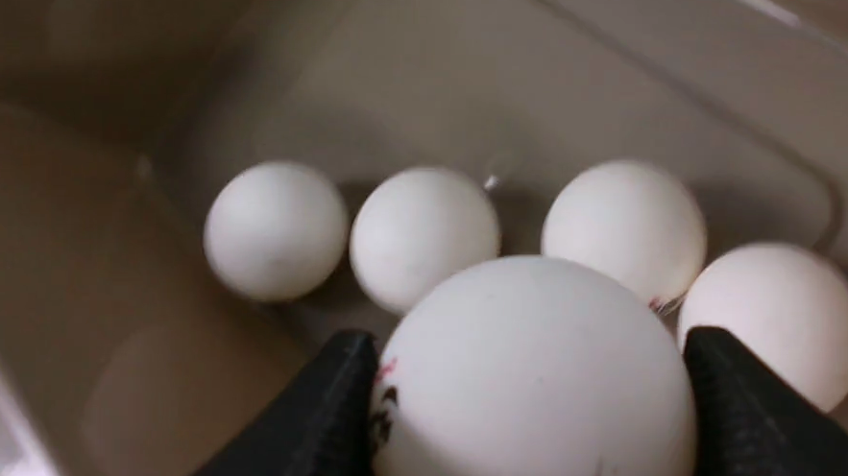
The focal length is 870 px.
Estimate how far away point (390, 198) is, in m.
0.240
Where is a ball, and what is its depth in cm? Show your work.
Pixel: (534, 400)
Edges: (379, 378), (687, 378)
Size in pixels = 687 - 379 = 308 px
Actual size ≈ 3.7 cm
Distance from the camera = focal length · actual size / size in pixels = 870 · 3.7 / 308 = 10.5 cm
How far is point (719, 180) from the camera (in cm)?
26.2
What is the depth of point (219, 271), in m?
0.261
